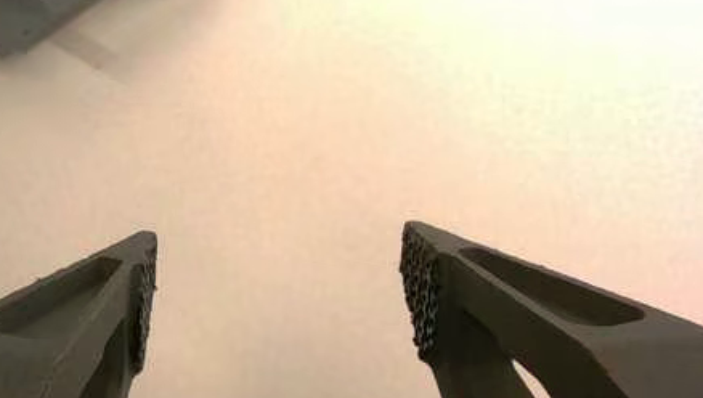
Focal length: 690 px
Query: Work out how far the point at column 435, row 201 is from the camera's viewpoint. Round it. Answer in a sentence.
Result: The camera is 43cm from the point at column 435, row 201.
Query: Is the point at column 313, row 146 more distant from the camera than 30cm? (Y/N)
Result: Y
Query: What distance separates the point at column 82, row 166 from the camera? Round it. Tell me briefly.
Result: Roughly 42cm.
